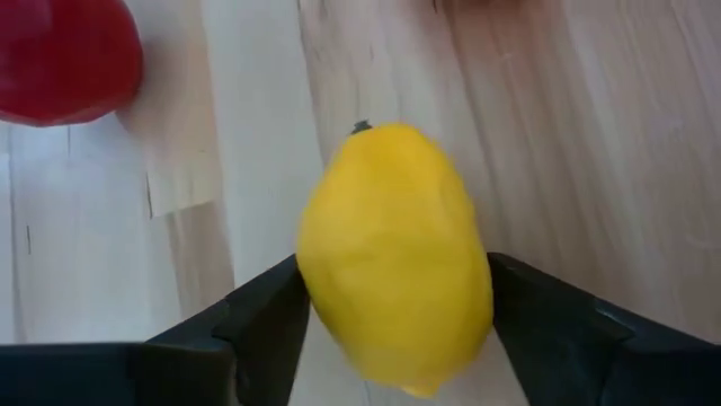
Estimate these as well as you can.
Operator: how much do we translate the arm in the plane perpendicular to the gripper's axis to target the yellow lemon at pixel (393, 259)
In metres, please. Leave out the unit. Positive means right and up.
Robot: [-0.004, 0.018]
